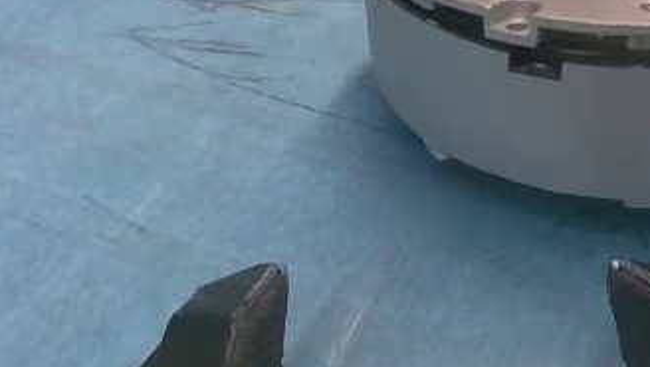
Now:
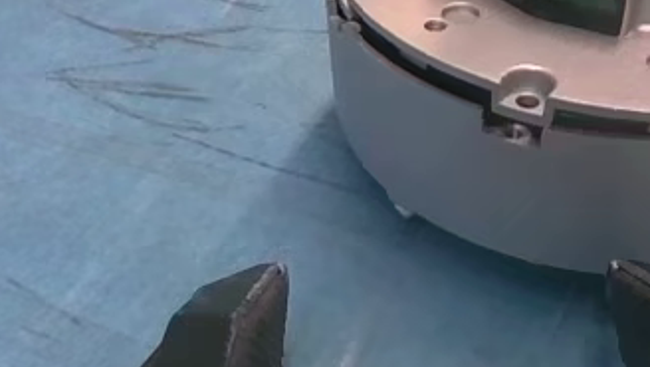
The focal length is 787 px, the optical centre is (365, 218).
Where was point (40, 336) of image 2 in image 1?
[113, 241]
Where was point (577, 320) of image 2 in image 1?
[581, 239]
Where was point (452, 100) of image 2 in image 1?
[470, 34]
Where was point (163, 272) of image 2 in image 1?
[218, 194]
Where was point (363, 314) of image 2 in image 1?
[391, 230]
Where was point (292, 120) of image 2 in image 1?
[336, 72]
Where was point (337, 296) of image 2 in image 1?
[369, 215]
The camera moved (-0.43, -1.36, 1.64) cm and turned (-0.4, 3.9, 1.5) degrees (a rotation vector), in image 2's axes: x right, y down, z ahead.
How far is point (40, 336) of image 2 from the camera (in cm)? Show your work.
In image 1: (113, 241)
Lens distortion: small
With the camera's turn undone = (113, 241) rotated by (0.4, -3.9, -1.5) degrees = (53, 243)
Disparity in y = 243 − 336 = -93 px
Pixels from centre = 243 − 218 = 25 px
Depth = (focal length × move down − pixels from centre × move ahead) ÷ disparity = (787 × (-1.36) − 25 × 1.64) ÷ (-93) = (-1070.32 − 41) ÷ (-93) = -1111.32 ÷ (-93) = 11.9 cm
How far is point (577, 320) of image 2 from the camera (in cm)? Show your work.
In image 1: (581, 239)
Lens distortion: small
With the camera's turn undone = (581, 239) rotated by (0.4, -3.9, -1.5) degrees = (525, 228)
Disparity in y = 228 − 320 = -92 px
Pixels from centre = 228 − 218 = 10 px
Depth = (focal length × move down − pixels from centre × move ahead) ÷ disparity = (787 × (-1.36) − 10 × 1.64) ÷ (-92) = (-1070.32 − 16.4) ÷ (-92) = -1086.72 ÷ (-92) = 11.8 cm
